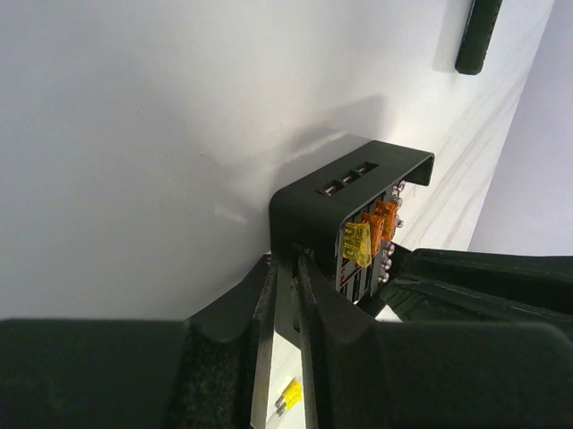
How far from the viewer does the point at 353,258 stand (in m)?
0.146

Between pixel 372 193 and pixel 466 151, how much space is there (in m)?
0.283

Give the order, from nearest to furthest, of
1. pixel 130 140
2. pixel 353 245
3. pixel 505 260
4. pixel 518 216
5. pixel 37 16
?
pixel 37 16, pixel 130 140, pixel 505 260, pixel 353 245, pixel 518 216

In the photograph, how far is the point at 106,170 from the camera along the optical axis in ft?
0.287

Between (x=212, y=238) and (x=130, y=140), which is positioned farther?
(x=212, y=238)

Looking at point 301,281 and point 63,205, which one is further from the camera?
point 301,281

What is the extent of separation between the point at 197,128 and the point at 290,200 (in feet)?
0.151

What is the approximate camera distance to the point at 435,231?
38.3 cm

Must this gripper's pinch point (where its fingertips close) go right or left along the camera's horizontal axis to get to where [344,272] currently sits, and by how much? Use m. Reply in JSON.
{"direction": "right", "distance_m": 0.030}

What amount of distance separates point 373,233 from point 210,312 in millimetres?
86

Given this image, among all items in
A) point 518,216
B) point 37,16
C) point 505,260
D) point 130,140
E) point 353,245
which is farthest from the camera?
point 518,216

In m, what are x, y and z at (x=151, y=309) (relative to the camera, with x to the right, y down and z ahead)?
(-0.044, 0.031, 0.114)

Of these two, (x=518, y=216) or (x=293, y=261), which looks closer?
(x=293, y=261)

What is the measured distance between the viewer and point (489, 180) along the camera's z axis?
541 mm

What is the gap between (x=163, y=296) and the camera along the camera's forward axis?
0.116m

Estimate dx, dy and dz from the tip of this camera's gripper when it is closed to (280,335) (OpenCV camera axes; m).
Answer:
(0.003, 0.041, 0.022)

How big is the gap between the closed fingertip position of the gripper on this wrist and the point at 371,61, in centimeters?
10.2

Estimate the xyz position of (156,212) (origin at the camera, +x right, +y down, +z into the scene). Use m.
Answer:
(-0.038, -0.001, 0.103)

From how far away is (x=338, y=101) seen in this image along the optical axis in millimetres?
153

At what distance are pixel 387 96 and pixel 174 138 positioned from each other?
12.9 cm

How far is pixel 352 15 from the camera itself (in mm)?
140

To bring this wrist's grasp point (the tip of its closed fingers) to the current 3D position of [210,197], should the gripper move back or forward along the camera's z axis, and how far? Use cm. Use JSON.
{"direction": "back", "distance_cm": 3.3}

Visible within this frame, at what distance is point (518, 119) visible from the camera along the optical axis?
525 millimetres

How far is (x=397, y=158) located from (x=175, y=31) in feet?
0.367

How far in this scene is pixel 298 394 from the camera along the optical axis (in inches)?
8.82

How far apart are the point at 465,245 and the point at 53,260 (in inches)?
23.99

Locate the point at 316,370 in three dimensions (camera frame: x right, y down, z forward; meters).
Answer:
(0.006, 0.031, 0.071)
